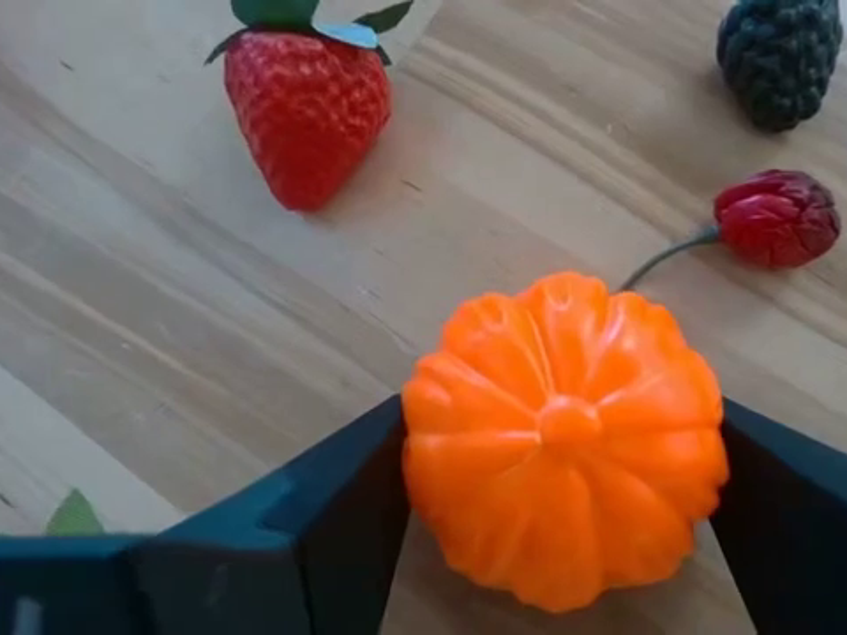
Would the left arm have the shorter reach to the orange ribbed fruit at pixel x=562, y=463, if arms stood at the photo's left and right edges?

no

Which vertical line of a 3x3 composition grid lies farther from the orange ribbed fruit at pixel x=562, y=463: left or right?

left

